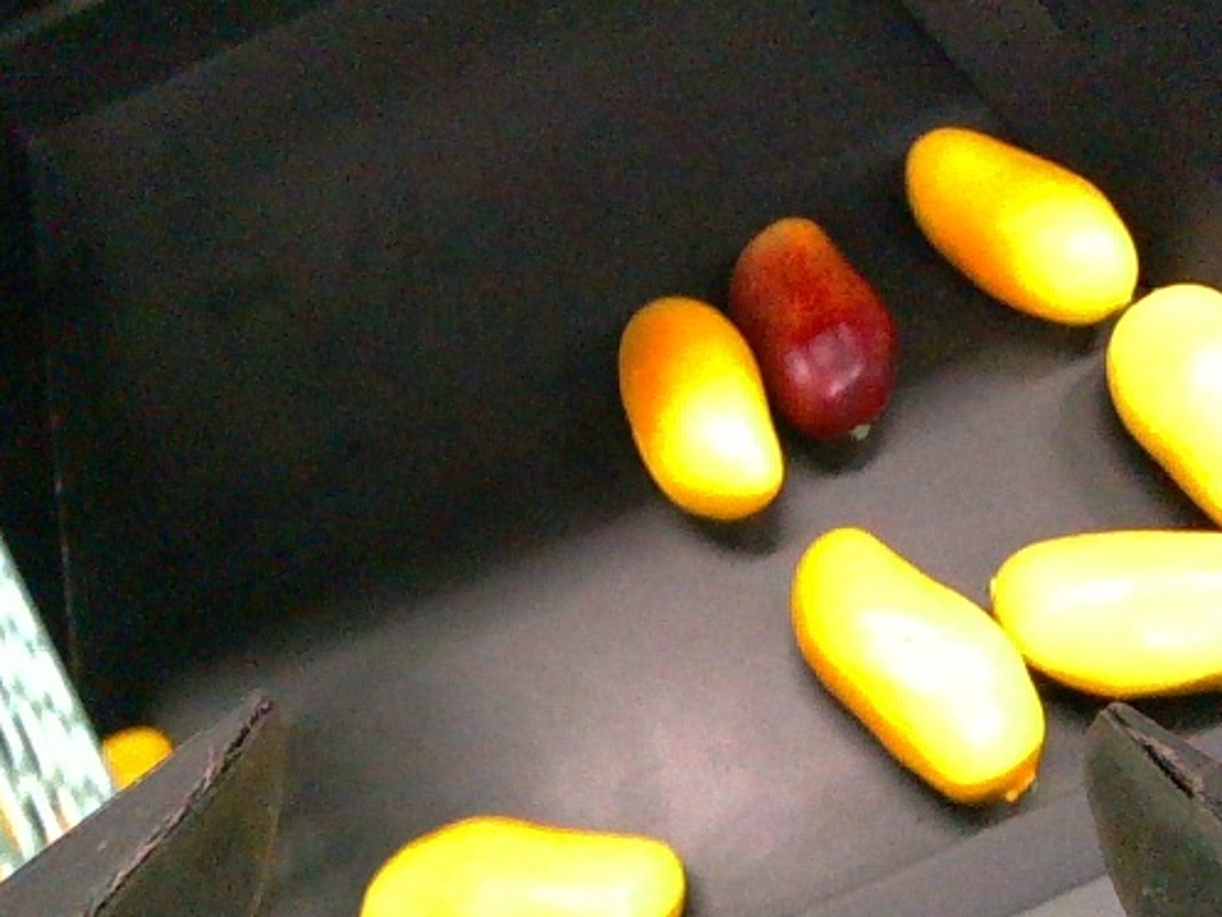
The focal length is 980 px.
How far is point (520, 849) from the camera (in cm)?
34.8
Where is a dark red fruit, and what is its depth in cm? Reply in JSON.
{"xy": [812, 323], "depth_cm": 43.1}
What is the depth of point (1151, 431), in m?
0.39
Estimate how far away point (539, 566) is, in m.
0.46
